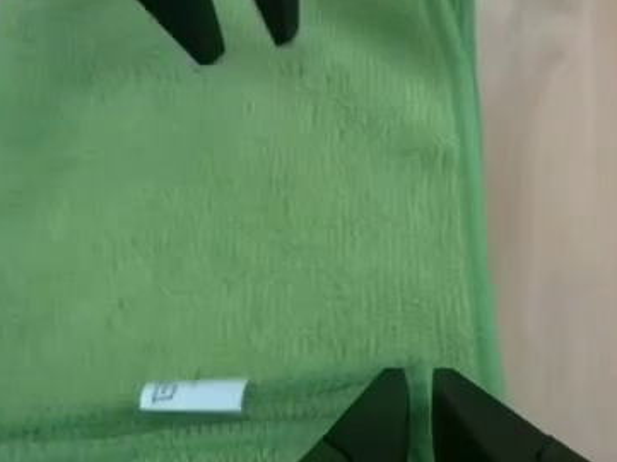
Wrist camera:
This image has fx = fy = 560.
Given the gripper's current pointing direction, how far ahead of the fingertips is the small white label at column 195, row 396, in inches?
0.5 in.
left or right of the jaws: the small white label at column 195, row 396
Left.
